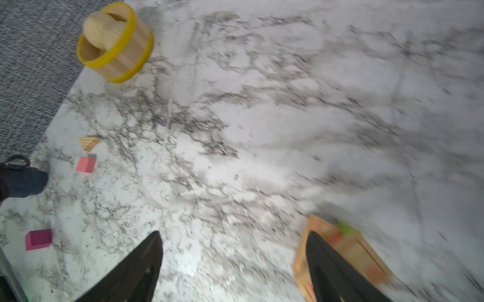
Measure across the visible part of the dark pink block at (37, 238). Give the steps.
Physical size ≈ 3.3 cm
Endpoints: (37, 230), (39, 248)
Size in the image = √((39 − 37)² + (248 − 230)²) = 18 px
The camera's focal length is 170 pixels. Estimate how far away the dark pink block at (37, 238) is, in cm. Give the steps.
Depth = focal length × physical size ÷ size in the image = 170 × 3.3 ÷ 18 = 31.2 cm
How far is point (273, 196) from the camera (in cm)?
23.3
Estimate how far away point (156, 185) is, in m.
0.30
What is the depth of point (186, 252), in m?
0.25
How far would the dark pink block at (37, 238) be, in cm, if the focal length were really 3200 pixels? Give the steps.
Depth = focal length × physical size ÷ size in the image = 3200 × 3.3 ÷ 18 = 586.7 cm
